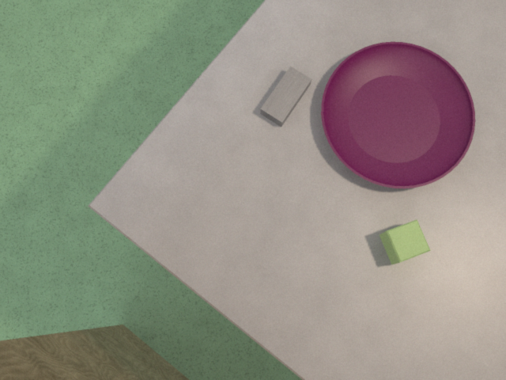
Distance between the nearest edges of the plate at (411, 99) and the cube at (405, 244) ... 1.5 inches
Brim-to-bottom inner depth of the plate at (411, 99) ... 0.7 inches
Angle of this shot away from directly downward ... 12 deg
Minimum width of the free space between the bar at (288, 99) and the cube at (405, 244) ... 6.7 inches
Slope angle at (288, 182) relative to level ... 0 deg
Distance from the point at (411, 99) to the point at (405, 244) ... 7.2 inches
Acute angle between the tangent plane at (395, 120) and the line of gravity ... 90 deg
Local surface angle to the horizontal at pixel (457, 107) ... 26 deg
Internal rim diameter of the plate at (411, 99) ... 6.8 inches
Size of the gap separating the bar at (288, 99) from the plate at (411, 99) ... 0.7 inches
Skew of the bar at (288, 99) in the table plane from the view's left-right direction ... 56 deg
